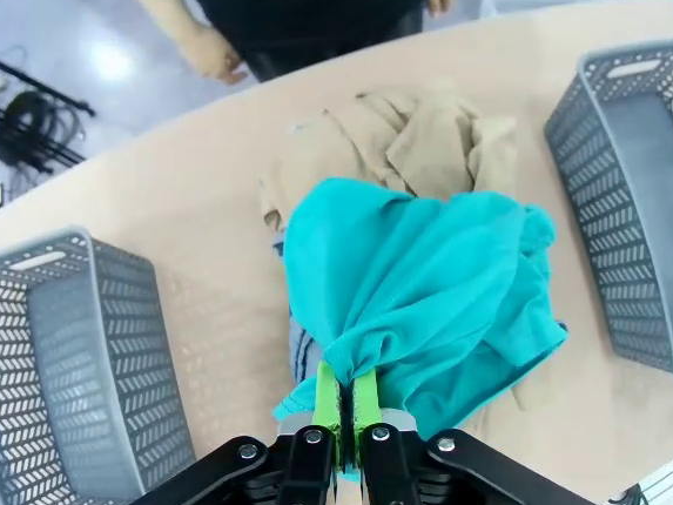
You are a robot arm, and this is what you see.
<question>Depth of the spot at (123, 255) from the viewer?
Options: 8.7 in | 14.9 in</question>
<answer>14.9 in</answer>
<question>what is distance of the spot at (80, 51) to the camera
Options: 87.8 in | 59.6 in</question>
<answer>59.6 in</answer>
<question>Report the depth difference of the spot at (99, 303) with respect to the spot at (482, 202).
Options: 8.9 in | 15.4 in | 5.2 in</question>
<answer>5.2 in</answer>
<question>What's the camera depth reading for the spot at (627, 29)?
Options: 16.6 in | 10.9 in | 25.3 in | 38.5 in</question>
<answer>16.6 in</answer>
<question>Tell me the distance from the camera to the spot at (308, 38).
Options: 11.3 in | 21.9 in</question>
<answer>21.9 in</answer>
<question>Where along the depth axis is the spot at (592, 376), counting from the camera?
Options: 15.2 in | 9.6 in | 24.0 in</question>
<answer>15.2 in</answer>
